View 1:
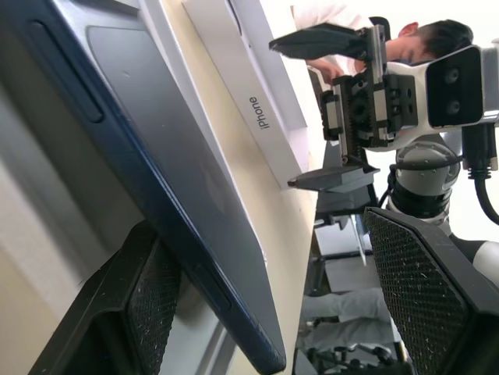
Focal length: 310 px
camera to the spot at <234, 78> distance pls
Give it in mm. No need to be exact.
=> Around 305 mm.
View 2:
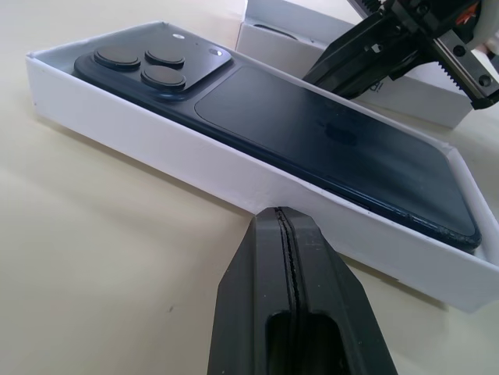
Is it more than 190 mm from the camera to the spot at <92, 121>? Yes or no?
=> No.
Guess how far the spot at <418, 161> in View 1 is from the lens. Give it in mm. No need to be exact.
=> Around 292 mm.
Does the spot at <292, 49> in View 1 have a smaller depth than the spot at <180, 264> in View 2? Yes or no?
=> No.
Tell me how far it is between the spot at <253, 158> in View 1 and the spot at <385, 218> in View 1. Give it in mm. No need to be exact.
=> Around 248 mm.
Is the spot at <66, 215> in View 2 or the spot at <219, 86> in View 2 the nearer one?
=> The spot at <66, 215> in View 2.
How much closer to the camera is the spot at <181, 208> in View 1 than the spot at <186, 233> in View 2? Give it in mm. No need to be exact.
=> 29 mm.
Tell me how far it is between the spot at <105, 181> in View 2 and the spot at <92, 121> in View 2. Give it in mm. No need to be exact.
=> Around 21 mm.
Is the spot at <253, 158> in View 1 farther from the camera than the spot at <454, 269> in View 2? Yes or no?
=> Yes.
